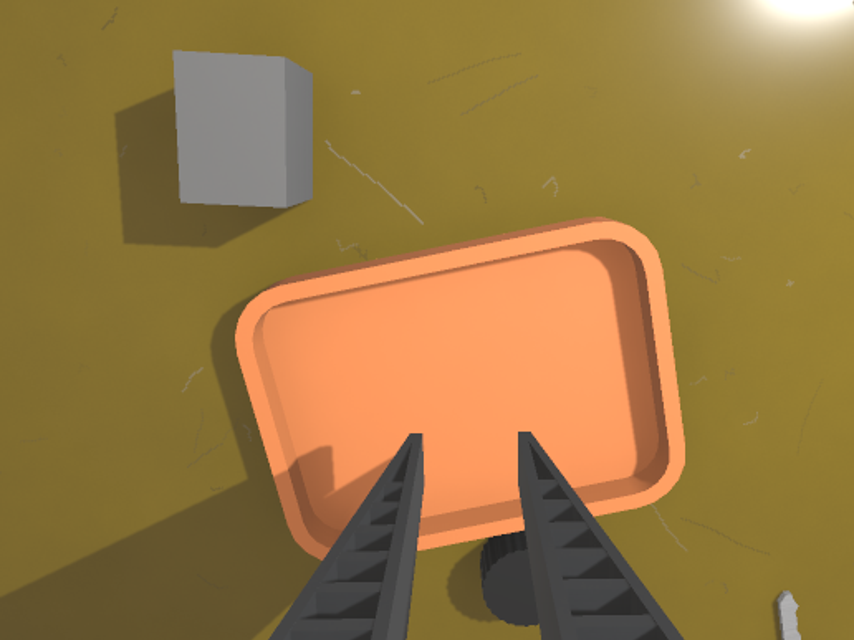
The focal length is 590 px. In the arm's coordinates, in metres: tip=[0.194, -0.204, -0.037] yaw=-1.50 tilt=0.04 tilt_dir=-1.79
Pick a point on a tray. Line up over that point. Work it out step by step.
Tray: pixel (469, 377)
Where the gripper would land: (466, 404)
Error right in the picture: about 0.001 m
Error up in the picture: about 0.009 m
Picture right, in the arm's axes = (cos(yaw), sin(yaw)) = (cos(-1.50), sin(-1.50)) = (0.071, -0.997)
Picture up, in the arm's axes = (-sin(yaw), cos(yaw)) = (0.997, 0.071)
Move = error right * picture right + error up * picture up = 0.001 * (0.071, -0.997) + 0.009 * (0.997, 0.071) = (0.009, 0.000) m
New position = tip + move = (0.194, -0.204) + (0.009, 0.000) = (0.203, -0.204) m
Distance to move = sqrt(0.009^2 + 0.000^2) = 0.009 m
Already lined up (within 0.02 m)? 0.009 < 0.02, so yes
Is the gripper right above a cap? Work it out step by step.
Cap: pixel (508, 579)
Where the gripper would land: (466, 404)
Error right in the picture: about 0.012 m
Error up in the picture: about -0.057 m
Picture right, in the arm's axes = (cos(yaw), sin(yaw)) = (cos(-1.50), sin(-1.50)) = (0.071, -0.997)
Picture up, in the arm's axes = (-sin(yaw), cos(yaw)) = (0.997, 0.071)
Move = error right * picture right + error up * picture up = 0.012 * (0.071, -0.997) + (-0.057) * (0.997, 0.071) = (-0.056, -0.016) m
New position = tip + move = (0.194, -0.204) + (-0.056, -0.016) = (0.138, -0.220) m
Distance to move = sqrt((-0.056)^2 + (-0.016)^2) = 0.058 m
Lined up (within 0.02 m)? 0.058 >= 0.02, so no
